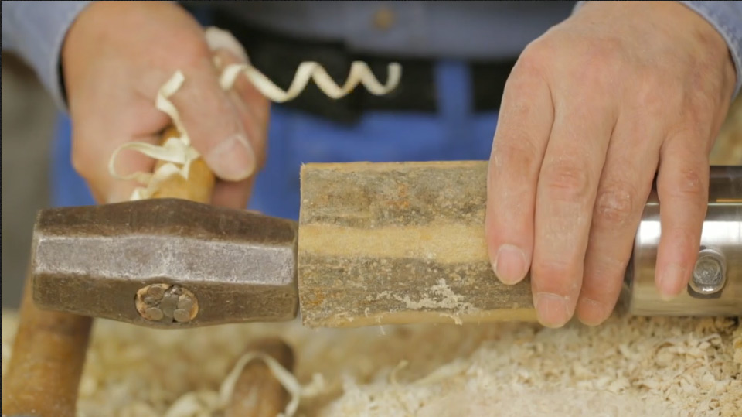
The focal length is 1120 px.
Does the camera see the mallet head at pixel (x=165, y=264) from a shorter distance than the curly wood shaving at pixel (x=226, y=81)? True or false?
True.
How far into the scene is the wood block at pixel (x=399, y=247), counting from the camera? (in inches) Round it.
18in.
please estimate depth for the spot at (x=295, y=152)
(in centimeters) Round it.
71cm.
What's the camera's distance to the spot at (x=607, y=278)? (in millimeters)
460mm.
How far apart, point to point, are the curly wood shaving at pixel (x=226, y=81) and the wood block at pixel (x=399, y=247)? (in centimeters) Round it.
16cm.
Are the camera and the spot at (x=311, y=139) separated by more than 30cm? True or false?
True.
